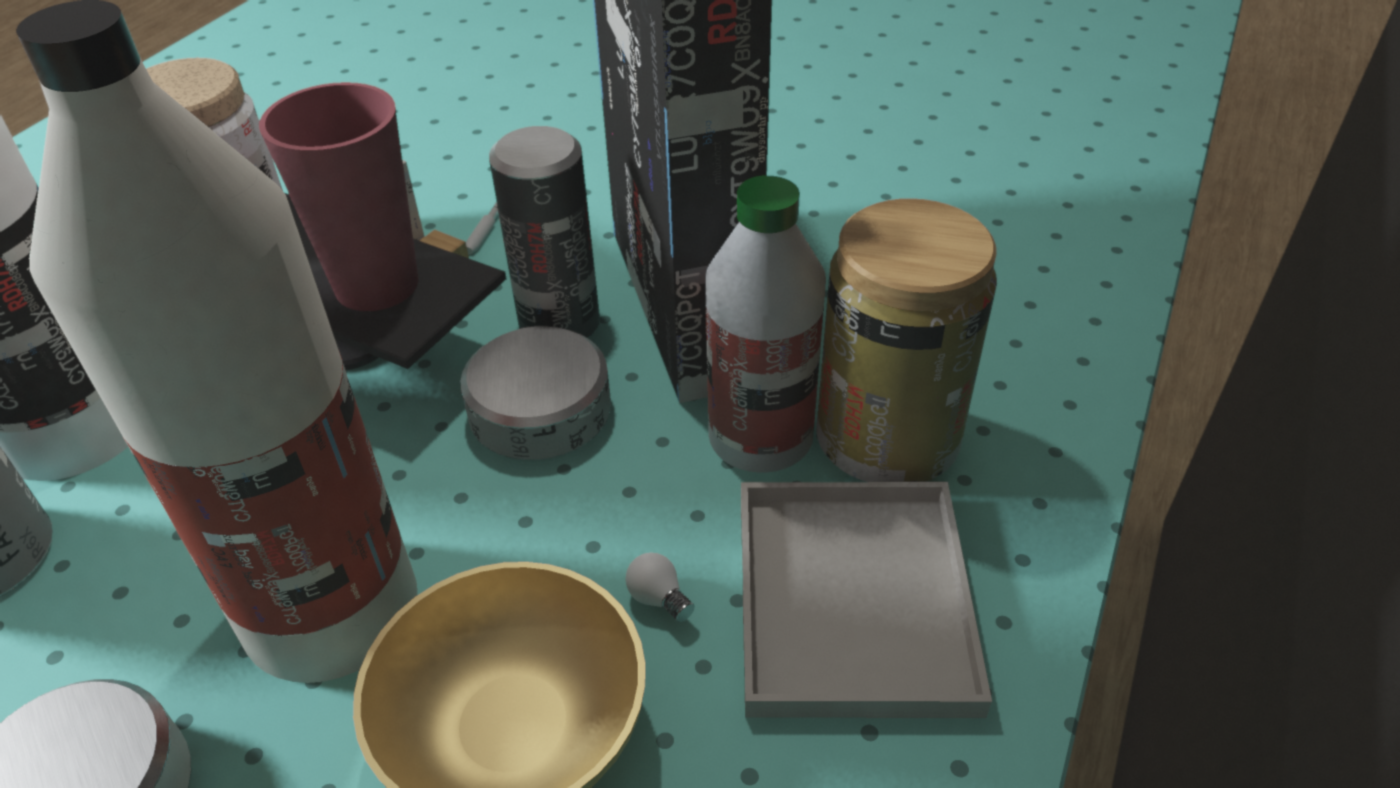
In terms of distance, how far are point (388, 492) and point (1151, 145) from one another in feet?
2.09

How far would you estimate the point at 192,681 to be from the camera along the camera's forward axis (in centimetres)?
51.6

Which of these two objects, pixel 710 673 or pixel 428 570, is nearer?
pixel 710 673

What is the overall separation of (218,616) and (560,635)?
0.586ft

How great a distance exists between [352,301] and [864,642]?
340 millimetres

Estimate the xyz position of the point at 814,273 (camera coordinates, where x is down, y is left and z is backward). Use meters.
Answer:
(-0.060, -0.057, -0.533)

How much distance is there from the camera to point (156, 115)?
0.35 meters

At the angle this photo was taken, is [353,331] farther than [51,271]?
Yes

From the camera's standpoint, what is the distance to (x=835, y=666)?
0.51m

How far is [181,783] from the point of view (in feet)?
1.53

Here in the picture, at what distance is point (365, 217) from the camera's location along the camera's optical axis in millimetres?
568

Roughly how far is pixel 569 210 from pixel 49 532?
33.0 cm

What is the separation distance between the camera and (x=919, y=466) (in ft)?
1.90

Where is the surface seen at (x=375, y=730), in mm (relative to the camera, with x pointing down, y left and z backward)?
(147, 141, -466)

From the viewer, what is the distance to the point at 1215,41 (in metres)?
0.97

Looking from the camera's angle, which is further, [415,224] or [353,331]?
[415,224]

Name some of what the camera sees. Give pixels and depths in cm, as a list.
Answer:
- plug [482,230]: 76.4 cm
- bowl [501,683]: 50.8 cm

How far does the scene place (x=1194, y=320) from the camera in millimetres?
2129
